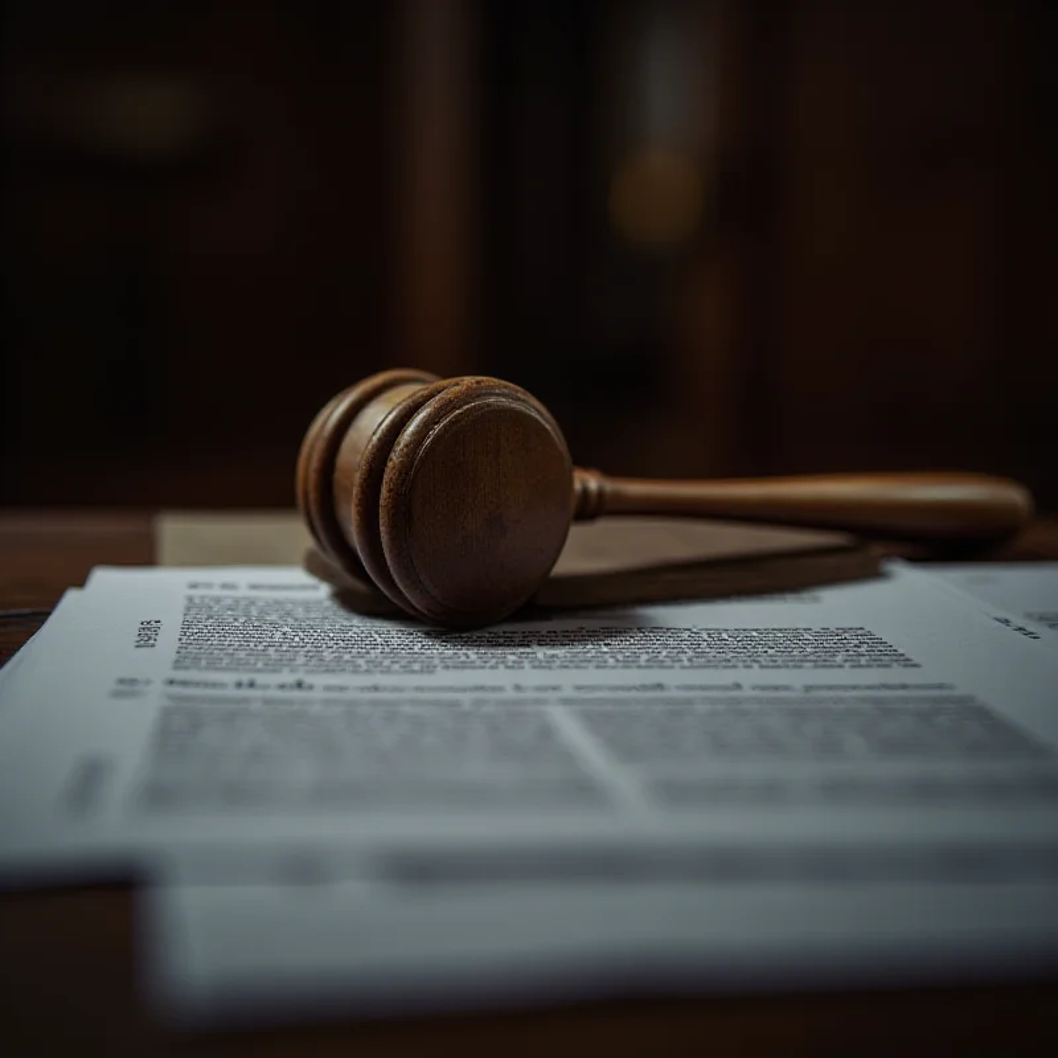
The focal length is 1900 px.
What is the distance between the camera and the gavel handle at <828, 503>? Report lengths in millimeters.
665
